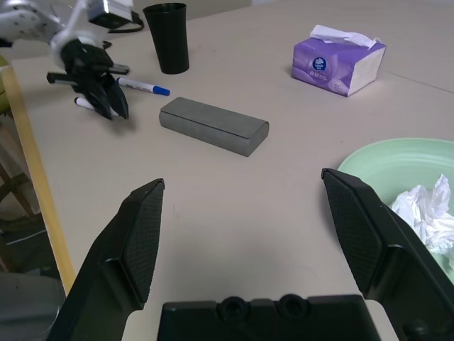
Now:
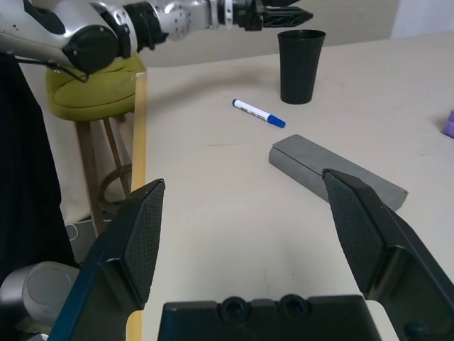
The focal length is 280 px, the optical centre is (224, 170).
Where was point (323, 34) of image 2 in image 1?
[184, 5]
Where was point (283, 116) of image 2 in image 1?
[166, 85]
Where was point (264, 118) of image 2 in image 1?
[150, 90]
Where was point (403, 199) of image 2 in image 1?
[268, 129]
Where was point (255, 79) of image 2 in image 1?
[134, 57]
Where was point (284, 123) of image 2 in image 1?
[168, 91]
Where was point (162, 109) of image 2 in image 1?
[43, 99]
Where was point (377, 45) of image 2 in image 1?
[237, 12]
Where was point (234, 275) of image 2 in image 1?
hidden
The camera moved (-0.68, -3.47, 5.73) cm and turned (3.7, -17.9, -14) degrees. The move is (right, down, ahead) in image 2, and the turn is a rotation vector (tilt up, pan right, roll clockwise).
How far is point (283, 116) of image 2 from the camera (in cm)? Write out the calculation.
In image 1: (166, 85)
Lens distortion: small
With the camera's turn undone = (166, 85) rotated by (-3.7, 17.9, 14) degrees = (273, 104)
Shift in y = 104 − 116 = -12 px
Pixels from centre = 104 − 170 = -66 px
Depth = (focal length × move down − pixels from centre × move ahead) / shift = (280 × (-3.47) − (-66) × 5.73) / (-12) = (-971.6 − (-378.18)) / (-12) = -593.42 / (-12) = 49.5 cm
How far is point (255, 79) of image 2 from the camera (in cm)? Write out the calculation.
In image 1: (134, 57)
Lens distortion: small
With the camera's turn undone = (134, 57) rotated by (-3.7, 17.9, 14) degrees = (250, 74)
Shift in x = 250 − 255 = -5 px, too small to triangulate
Estimated depth ≈ 66.7 cm
